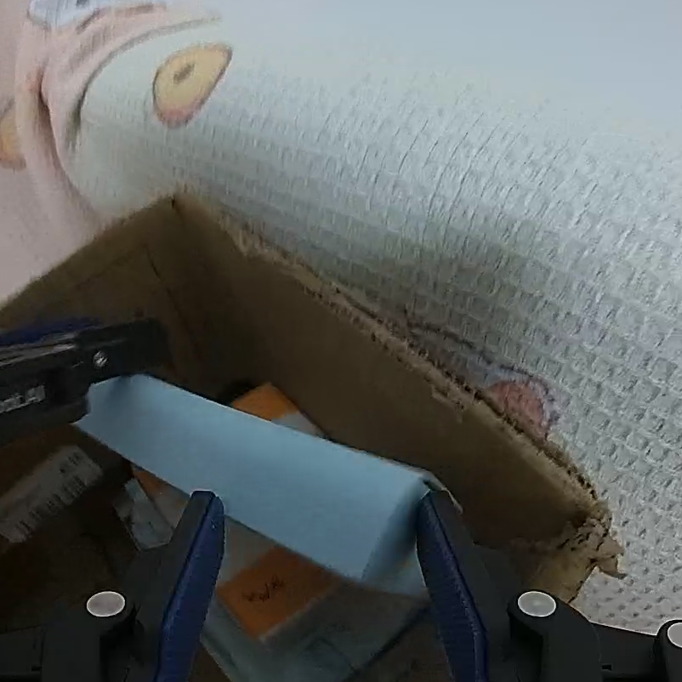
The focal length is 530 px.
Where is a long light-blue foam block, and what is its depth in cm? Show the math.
Pixel: (261, 473)
Edges: (244, 527), (279, 424)
Size in the image = √((279 - 244)² + (527 - 424)²) = 109 px
Real size ≈ 3.0 cm
Distance from the camera = focal length × real size / size in the image = 530 × 3.0 / 109 = 14.6 cm
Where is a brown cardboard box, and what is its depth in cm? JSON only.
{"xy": [379, 345], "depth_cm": 17.5}
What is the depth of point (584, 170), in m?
0.143
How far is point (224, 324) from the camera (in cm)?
27.8
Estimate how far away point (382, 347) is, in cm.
17.4
